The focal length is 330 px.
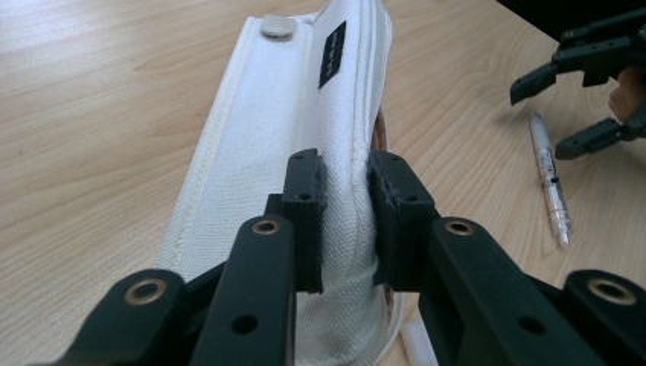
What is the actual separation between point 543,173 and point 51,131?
348mm

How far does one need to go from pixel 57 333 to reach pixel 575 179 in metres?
0.374

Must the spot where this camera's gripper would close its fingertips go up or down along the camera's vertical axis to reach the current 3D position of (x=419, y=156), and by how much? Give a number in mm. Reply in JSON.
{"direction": "up", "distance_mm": 23}

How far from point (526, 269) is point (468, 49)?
10.02 inches

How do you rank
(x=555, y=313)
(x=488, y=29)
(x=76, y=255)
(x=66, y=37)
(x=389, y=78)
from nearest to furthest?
1. (x=555, y=313)
2. (x=76, y=255)
3. (x=66, y=37)
4. (x=389, y=78)
5. (x=488, y=29)

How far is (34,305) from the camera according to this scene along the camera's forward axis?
0.453 ft

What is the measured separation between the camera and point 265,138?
20.4cm

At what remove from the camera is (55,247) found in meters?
0.152

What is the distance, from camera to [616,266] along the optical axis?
0.247 m

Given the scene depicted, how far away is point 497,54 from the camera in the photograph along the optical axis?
0.381m

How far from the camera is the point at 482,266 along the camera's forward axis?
0.063m

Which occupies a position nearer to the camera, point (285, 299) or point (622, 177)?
point (285, 299)

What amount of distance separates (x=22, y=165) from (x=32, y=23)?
11.5 cm

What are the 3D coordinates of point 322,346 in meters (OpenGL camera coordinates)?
(0.000, -0.050, -0.102)

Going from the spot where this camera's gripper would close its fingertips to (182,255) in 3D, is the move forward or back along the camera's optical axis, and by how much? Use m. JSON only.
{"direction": "forward", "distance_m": 0.051}

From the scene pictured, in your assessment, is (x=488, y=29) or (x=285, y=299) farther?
(x=488, y=29)

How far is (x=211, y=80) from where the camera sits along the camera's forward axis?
234 mm

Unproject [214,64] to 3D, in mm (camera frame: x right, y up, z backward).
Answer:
(-80, 87, -243)

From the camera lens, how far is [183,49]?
243 millimetres

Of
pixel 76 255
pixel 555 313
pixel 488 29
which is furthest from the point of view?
pixel 488 29

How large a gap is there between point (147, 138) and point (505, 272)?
0.197 meters

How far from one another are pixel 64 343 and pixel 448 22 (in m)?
0.441

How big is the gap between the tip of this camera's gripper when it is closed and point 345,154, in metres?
0.012

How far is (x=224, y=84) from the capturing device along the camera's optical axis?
0.225 m

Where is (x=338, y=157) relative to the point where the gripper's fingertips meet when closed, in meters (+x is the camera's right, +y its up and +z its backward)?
(-0.004, 0.011, -0.001)

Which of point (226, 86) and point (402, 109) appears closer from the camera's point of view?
point (226, 86)

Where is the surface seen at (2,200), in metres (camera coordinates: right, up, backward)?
(-0.152, -0.008, -0.156)
